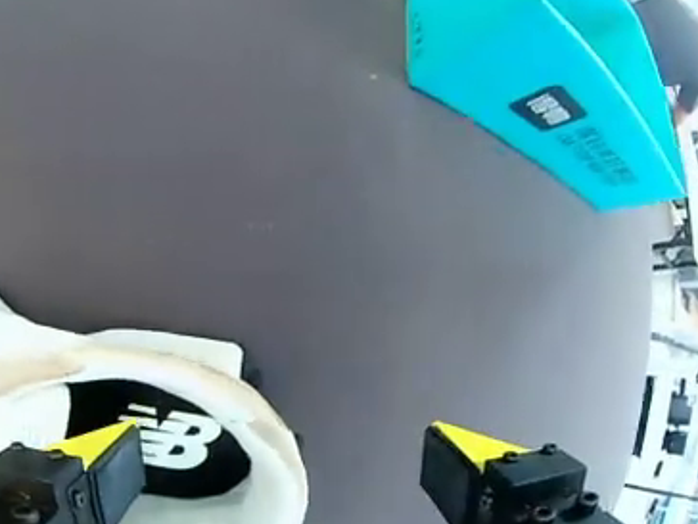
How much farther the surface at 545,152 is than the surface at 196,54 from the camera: 15 cm.
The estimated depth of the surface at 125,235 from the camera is 19 cm.
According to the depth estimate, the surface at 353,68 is 28 cm from the camera.
